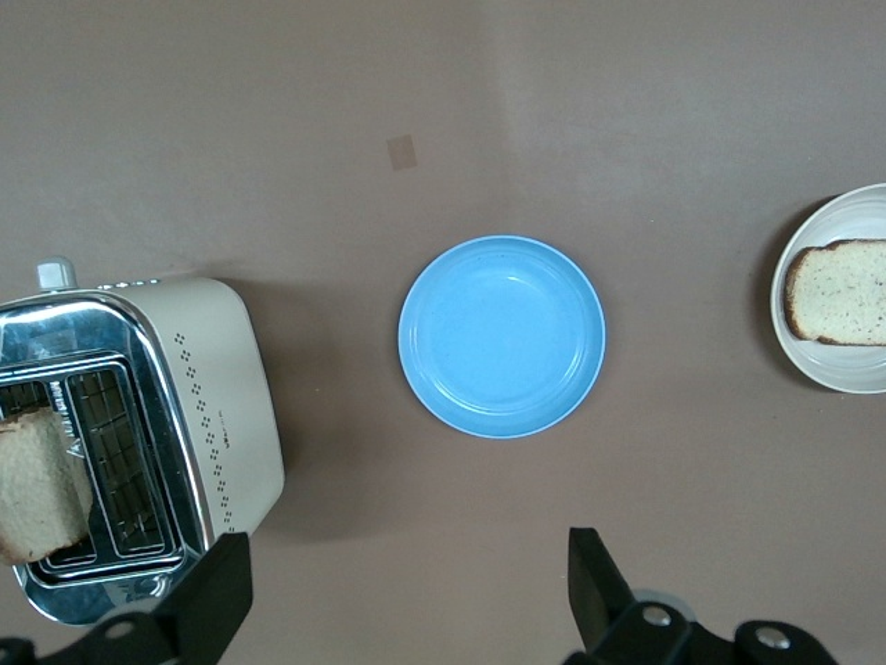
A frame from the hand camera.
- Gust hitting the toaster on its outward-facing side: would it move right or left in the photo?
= right
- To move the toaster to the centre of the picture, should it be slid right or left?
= right
